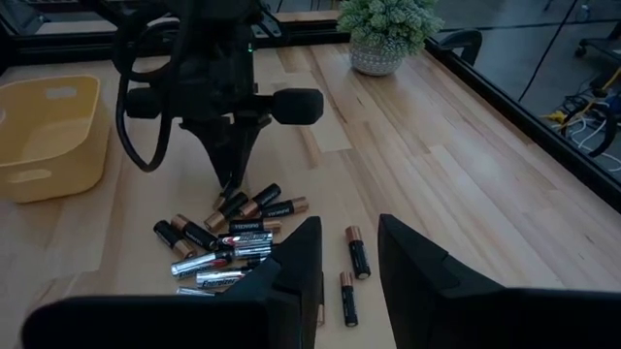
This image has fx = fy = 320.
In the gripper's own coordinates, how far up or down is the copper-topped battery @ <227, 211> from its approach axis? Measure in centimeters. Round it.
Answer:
The gripper's vertical error to the copper-topped battery @ <227, 211>, expressed in its own frame, is 8 centimeters down.
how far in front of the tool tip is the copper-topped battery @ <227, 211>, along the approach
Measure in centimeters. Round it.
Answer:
Around 18 centimeters forward.
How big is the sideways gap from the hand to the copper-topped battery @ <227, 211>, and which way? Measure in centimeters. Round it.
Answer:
Approximately 9 centimeters left.
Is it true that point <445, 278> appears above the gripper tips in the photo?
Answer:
No.
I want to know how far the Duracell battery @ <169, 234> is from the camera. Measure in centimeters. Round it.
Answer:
The depth is 28 centimeters.
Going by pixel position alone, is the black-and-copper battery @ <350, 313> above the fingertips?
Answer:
No.
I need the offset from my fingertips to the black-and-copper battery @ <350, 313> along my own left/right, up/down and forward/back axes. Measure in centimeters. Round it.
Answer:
Shift 2 centimeters right, 13 centimeters down and 10 centimeters forward.
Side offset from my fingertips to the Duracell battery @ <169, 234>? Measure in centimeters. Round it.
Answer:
Something like 14 centimeters left.
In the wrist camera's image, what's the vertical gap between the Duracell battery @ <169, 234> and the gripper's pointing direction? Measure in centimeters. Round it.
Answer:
Target offset 9 centimeters down.
